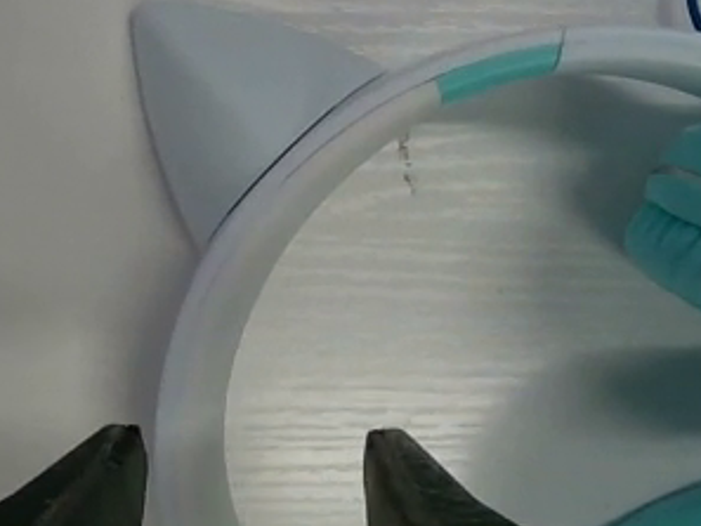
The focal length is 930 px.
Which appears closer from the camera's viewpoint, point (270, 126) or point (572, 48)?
point (572, 48)

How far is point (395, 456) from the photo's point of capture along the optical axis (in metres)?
0.13

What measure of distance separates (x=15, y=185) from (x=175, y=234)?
0.113ft

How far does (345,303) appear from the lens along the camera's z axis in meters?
0.21

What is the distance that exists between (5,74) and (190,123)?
38mm

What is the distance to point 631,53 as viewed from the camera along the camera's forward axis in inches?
6.76

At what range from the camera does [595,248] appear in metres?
0.22

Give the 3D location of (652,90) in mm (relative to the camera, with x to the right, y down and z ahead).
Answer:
(68, -39, 217)

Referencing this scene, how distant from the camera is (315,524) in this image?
0.22 m

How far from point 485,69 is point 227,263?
6.1cm

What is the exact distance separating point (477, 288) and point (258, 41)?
74 mm

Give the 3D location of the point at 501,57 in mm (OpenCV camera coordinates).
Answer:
(27, -37, 172)

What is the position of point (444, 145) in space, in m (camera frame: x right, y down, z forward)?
(0.020, -0.026, 0.208)

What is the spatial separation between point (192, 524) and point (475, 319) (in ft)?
0.26

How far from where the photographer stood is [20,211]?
0.19m

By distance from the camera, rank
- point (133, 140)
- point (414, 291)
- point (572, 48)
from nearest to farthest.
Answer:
point (572, 48), point (133, 140), point (414, 291)

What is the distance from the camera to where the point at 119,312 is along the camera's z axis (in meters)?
0.20

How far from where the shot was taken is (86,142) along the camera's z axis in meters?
0.19

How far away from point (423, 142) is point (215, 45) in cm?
4.9

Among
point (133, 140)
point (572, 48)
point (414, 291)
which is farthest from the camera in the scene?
point (414, 291)

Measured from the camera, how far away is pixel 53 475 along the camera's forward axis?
0.383ft

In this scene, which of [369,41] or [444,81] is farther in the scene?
[369,41]

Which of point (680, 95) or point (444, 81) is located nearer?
point (444, 81)
